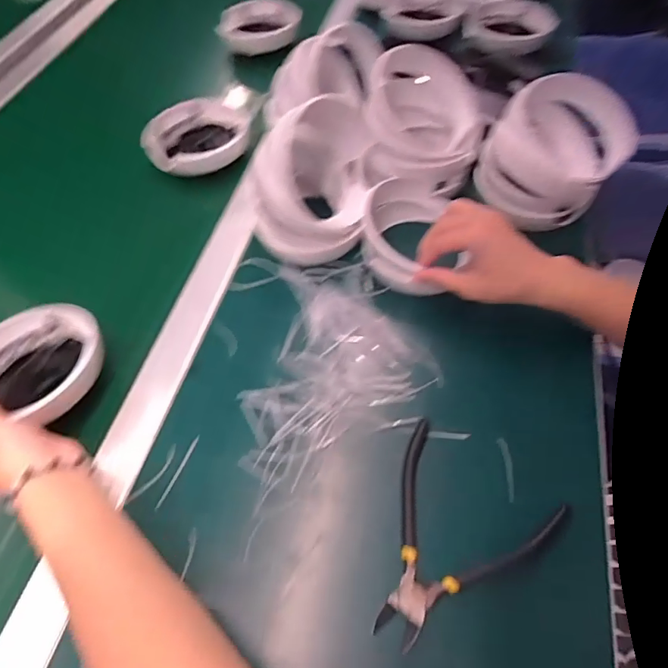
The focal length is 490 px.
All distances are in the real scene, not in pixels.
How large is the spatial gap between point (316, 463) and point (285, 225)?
0.740 feet

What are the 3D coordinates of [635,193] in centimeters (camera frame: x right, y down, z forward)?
(51.6, -24.0, 84.2)

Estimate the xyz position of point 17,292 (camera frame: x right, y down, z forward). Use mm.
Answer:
(-523, -68, 812)

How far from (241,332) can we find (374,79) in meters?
0.296

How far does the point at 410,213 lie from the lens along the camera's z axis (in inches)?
20.69

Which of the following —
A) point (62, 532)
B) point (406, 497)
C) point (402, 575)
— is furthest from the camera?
point (406, 497)

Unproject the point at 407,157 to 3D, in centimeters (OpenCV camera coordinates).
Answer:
(7.4, -17.7, 49.2)

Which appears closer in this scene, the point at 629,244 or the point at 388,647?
the point at 388,647

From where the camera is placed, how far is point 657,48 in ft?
3.949

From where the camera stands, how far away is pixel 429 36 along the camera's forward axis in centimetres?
75.0

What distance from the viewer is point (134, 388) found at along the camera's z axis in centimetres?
45.8

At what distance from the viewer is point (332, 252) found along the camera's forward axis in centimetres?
49.3

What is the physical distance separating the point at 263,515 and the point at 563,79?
0.503 m

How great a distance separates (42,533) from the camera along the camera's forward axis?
0.298 m

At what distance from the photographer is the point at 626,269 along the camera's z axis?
3.235ft

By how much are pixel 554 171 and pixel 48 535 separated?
515 mm

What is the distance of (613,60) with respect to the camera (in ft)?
3.799

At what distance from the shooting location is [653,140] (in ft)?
2.900

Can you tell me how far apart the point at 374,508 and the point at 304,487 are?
0.180 ft

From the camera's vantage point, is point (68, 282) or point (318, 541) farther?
point (68, 282)

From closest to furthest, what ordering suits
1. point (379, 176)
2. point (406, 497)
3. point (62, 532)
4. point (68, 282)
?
point (62, 532) < point (406, 497) < point (379, 176) < point (68, 282)

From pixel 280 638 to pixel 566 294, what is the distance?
334 millimetres
